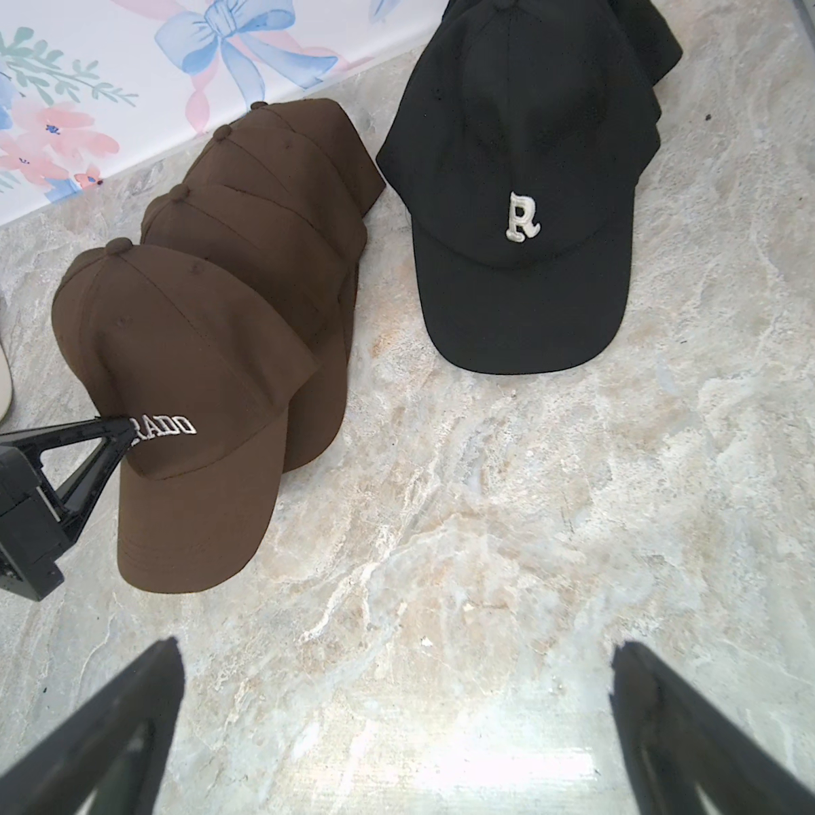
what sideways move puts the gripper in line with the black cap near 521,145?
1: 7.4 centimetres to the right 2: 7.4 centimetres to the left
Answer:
1
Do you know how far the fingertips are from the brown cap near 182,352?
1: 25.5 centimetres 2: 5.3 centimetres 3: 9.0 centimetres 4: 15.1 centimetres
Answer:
1
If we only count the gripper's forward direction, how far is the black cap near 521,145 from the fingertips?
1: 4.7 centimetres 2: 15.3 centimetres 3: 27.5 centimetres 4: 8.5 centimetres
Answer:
3
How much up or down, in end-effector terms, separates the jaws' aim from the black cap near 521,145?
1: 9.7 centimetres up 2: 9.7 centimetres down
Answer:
1
